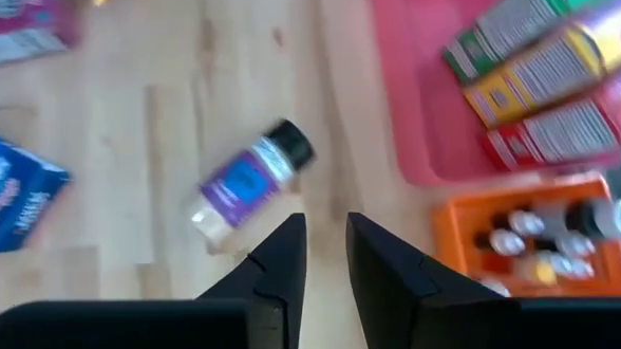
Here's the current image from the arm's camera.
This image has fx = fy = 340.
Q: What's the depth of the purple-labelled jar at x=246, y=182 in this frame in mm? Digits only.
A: 262
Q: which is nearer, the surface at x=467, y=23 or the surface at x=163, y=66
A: surface at x=163, y=66
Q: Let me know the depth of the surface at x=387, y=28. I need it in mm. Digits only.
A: 346
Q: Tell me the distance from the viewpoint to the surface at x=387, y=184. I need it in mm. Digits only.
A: 332
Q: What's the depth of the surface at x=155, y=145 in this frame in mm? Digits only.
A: 299
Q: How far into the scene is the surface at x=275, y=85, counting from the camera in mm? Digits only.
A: 327
